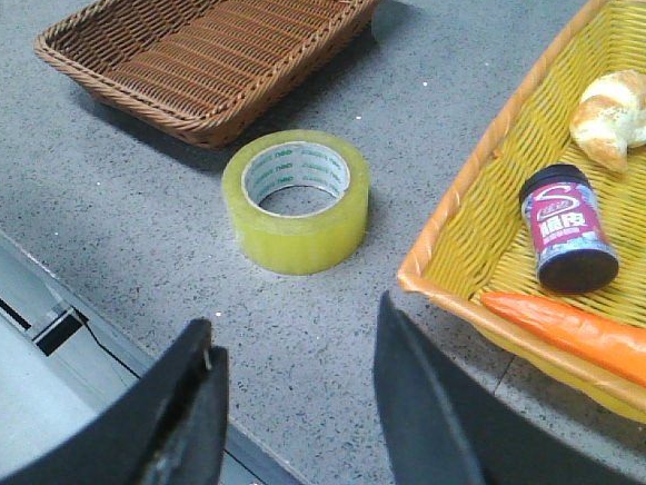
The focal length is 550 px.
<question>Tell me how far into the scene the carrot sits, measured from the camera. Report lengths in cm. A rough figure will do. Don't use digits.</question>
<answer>thirty-one centimetres</answer>
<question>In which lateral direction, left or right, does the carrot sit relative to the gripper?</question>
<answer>right</answer>
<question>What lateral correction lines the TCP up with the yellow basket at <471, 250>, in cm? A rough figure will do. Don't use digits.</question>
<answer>twelve centimetres to the right</answer>
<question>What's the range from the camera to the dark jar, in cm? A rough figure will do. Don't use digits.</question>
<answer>thirty-four centimetres</answer>
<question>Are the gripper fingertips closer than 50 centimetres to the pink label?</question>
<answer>yes</answer>
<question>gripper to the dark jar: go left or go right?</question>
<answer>right</answer>
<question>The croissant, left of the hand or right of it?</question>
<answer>right</answer>
